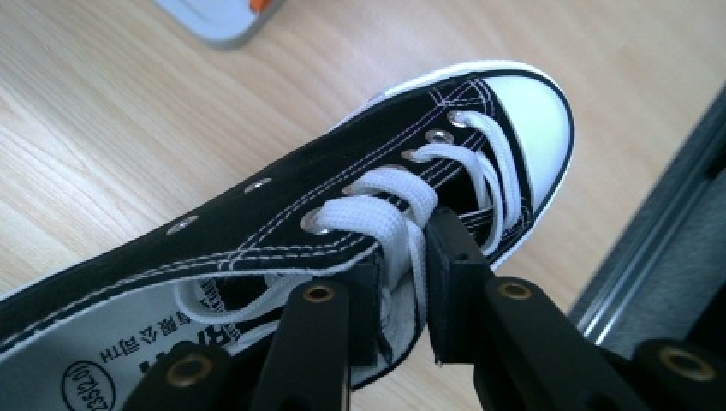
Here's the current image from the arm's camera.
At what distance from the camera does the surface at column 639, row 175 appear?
About 0.262 m.
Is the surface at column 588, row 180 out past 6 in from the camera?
Yes.
